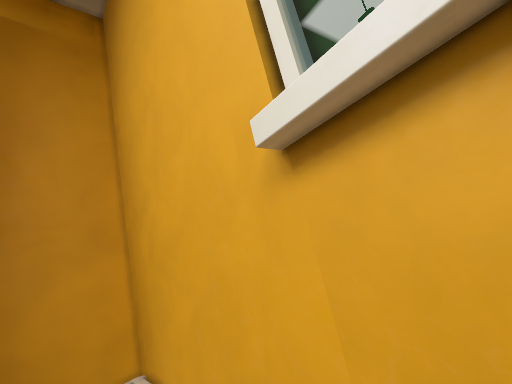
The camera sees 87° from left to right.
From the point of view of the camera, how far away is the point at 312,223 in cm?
58.4

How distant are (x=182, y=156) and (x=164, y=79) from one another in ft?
1.322

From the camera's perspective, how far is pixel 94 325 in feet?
4.948

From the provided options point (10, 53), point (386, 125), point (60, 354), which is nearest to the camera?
point (386, 125)

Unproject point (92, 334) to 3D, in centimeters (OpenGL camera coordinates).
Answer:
(-90.7, -79.1, -149.0)

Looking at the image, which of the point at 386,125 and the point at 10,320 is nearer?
the point at 386,125

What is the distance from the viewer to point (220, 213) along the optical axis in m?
0.871

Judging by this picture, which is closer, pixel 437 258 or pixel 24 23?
pixel 437 258

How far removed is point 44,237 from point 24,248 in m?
0.098

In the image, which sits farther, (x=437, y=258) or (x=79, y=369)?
(x=79, y=369)

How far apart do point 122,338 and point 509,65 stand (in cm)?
193.4

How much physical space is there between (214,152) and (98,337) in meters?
1.347

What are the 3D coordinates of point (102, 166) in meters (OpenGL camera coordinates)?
(-1.036, 0.172, -1.813)

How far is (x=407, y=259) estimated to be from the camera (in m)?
0.436

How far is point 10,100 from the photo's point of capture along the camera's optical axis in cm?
161.9

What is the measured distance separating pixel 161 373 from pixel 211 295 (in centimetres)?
73.4

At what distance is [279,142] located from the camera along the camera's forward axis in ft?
1.976

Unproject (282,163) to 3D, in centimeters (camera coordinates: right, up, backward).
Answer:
(6.4, 6.9, -65.0)

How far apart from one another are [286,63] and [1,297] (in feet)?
5.600

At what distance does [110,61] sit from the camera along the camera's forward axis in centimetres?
201.5

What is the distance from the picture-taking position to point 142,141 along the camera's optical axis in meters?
1.471

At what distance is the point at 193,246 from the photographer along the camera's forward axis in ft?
3.363

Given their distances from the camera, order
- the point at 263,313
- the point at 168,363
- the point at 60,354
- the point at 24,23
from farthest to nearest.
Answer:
the point at 24,23 > the point at 60,354 > the point at 168,363 > the point at 263,313
